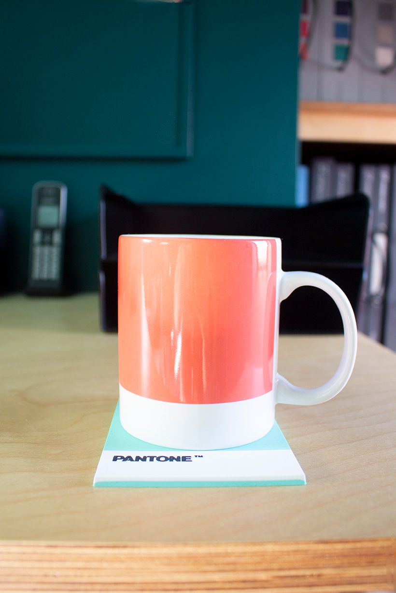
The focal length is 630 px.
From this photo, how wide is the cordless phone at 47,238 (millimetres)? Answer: 44
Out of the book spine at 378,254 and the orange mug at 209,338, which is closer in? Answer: orange mug
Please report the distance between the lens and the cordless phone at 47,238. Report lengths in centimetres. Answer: 83.3
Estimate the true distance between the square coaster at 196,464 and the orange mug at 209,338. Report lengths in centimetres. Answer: 6.2
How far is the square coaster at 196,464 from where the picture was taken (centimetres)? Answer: 31.1
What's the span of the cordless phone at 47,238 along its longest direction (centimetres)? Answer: 14.9
